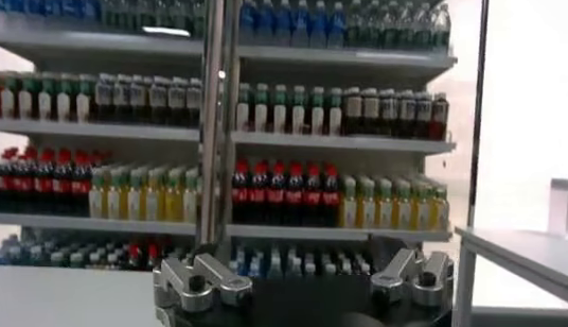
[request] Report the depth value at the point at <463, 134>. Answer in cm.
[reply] It's roughly 179.8 centimeters from the lens.
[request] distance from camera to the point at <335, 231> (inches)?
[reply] It's 52.9 inches away.
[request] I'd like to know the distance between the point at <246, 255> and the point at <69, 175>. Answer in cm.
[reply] approx 76.3 centimeters
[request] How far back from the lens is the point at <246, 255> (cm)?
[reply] 150.2 centimeters from the camera.
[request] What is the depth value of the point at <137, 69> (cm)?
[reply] The point at <137, 69> sits about 164.9 centimeters away.
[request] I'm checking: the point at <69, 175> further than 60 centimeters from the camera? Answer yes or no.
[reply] yes
